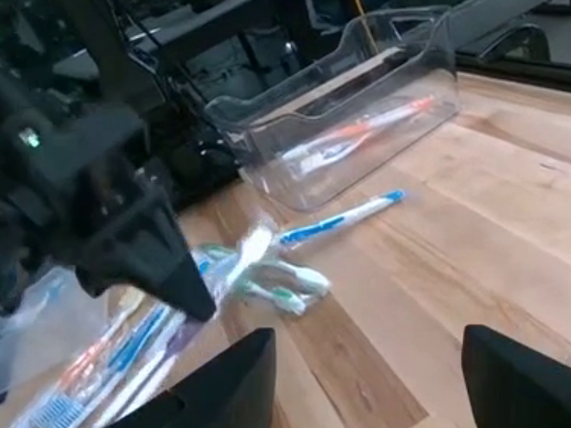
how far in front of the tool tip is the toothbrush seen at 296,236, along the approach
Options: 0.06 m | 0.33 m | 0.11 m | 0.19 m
0.33 m
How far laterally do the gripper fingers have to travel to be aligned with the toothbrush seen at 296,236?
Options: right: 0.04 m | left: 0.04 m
left: 0.04 m
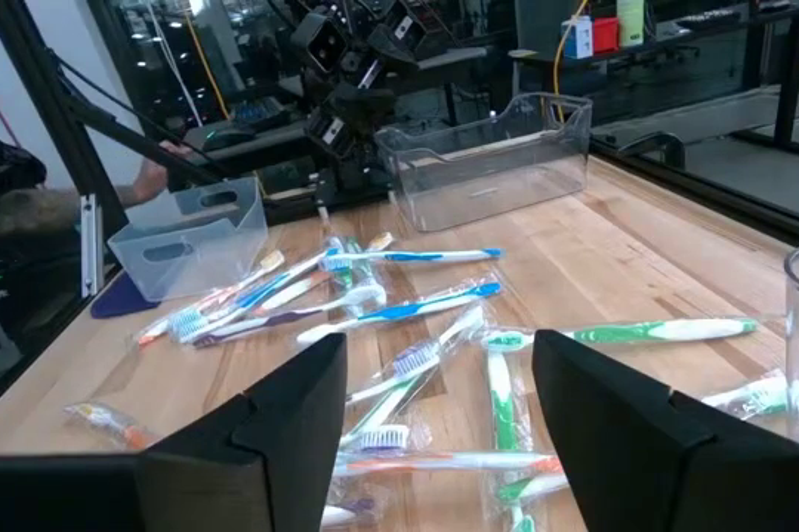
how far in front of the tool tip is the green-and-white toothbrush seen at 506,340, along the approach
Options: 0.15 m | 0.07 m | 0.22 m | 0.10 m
0.22 m
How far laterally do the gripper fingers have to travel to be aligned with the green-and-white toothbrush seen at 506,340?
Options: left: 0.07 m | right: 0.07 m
right: 0.07 m
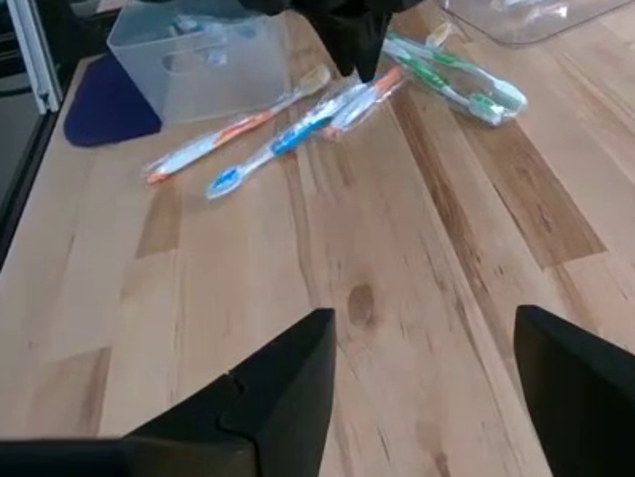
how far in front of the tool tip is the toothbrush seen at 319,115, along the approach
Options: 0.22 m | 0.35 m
0.35 m
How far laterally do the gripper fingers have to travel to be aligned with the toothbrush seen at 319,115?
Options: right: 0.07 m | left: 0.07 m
left: 0.07 m
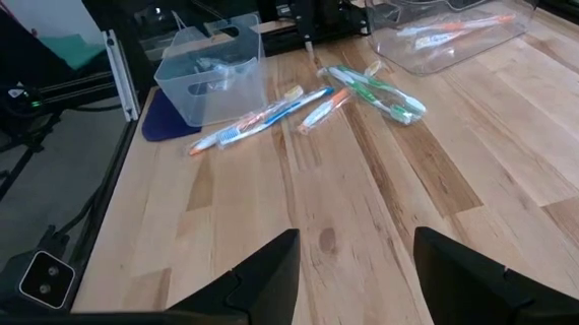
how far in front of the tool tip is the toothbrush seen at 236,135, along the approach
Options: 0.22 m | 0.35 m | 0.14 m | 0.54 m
0.35 m
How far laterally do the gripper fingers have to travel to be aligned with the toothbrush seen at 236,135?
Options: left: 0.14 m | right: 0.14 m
left: 0.14 m
